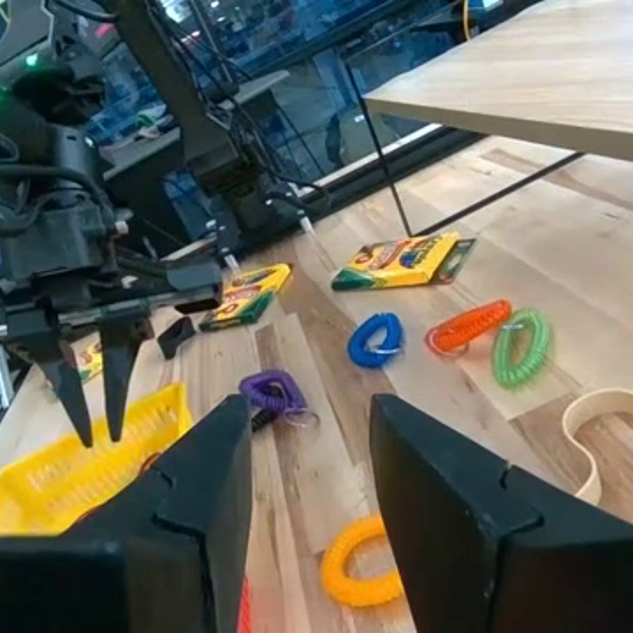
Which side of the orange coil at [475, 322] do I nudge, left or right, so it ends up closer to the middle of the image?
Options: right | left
right
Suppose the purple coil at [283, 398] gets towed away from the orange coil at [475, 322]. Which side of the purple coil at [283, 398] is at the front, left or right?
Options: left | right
left
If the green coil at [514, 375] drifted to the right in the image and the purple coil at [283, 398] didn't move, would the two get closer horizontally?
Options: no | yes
no
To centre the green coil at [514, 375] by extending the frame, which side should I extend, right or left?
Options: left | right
right
